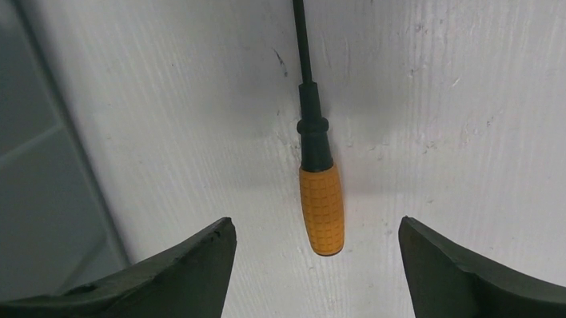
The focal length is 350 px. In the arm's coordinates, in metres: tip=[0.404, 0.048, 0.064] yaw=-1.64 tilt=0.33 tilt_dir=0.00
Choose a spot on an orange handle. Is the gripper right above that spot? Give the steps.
Orange handle: pixel (320, 211)
Where the gripper would land: (320, 186)
Offset right in the picture ≈ 0.001 m
Offset up in the picture ≈ -0.014 m
Picture right, in the arm's axes = (cos(yaw), sin(yaw)) = (cos(-1.64), sin(-1.64)) = (-0.069, -0.998)
Picture up, in the arm's axes = (-sin(yaw), cos(yaw)) = (0.998, -0.069)
Move = offset right * picture right + offset up * picture up = 0.001 * (-0.069, -0.998) + (-0.014) * (0.998, -0.069) = (-0.014, 0.000) m
Target = tip + move = (0.404, 0.048) + (-0.014, 0.000) = (0.390, 0.048) m
Length of the move = sqrt((-0.014)^2 + 0.000^2) = 0.014 m
Lined up (within 0.02 m)? 0.014 < 0.02, so yes
